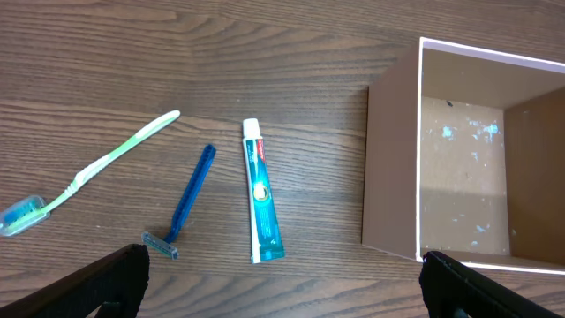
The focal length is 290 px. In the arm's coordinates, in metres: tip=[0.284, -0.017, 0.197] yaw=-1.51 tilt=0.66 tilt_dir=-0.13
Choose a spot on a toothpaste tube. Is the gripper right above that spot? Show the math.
Toothpaste tube: at (267, 248)
Spot straight below the gripper: (252, 230)
Offset right in the image ~ 0.016 m
Offset up in the image ~ -0.018 m
Image right, in the arm's axes = (cos(yaw), sin(yaw)) = (cos(-1.51), sin(-1.51)) = (0.061, -0.998)
Image up, in the arm's axes = (-sin(yaw), cos(yaw)) = (0.998, 0.061)
Move = offset right * image right + offset up * image up = 0.016 * (0.061, -0.998) + (-0.018) * (0.998, 0.061) = (-0.017, -0.017) m
Goal = tip + move = (0.284, -0.017) + (-0.017, -0.017) = (0.267, -0.034) m
Length of the move = sqrt((-0.017)**2 + (-0.017)**2) = 0.024 m
Lined up (within 0.02 m)? 0.024 >= 0.02, so no
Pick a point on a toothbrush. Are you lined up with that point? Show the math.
Toothbrush: at (28, 212)
Spot straight below the gripper: (252, 230)
Offset right in the image ~ -0.204 m
Offset up in the image ~ 0.013 m
Image right, in the arm's axes = (cos(yaw), sin(yaw)) = (cos(-1.51), sin(-1.51)) = (0.061, -0.998)
Image up, in the arm's axes = (-sin(yaw), cos(yaw)) = (0.998, 0.061)
Move = offset right * image right + offset up * image up = -0.204 * (0.061, -0.998) + 0.013 * (0.998, 0.061) = (0.001, 0.204) m
Goal = tip + move = (0.284, -0.017) + (0.001, 0.204) = (0.285, 0.187) m
Length of the move = sqrt(0.001**2 + 0.204**2) = 0.204 m
Lined up (within 0.02 m)? 0.204 >= 0.02, so no
